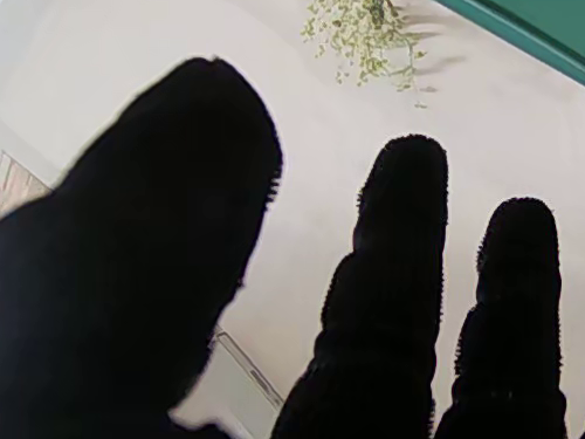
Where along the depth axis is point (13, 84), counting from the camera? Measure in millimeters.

1198

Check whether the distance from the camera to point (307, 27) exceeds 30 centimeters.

Yep

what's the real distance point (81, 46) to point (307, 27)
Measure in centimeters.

44

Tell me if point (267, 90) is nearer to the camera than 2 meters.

Yep

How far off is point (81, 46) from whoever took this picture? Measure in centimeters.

110

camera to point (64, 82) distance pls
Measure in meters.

1.11

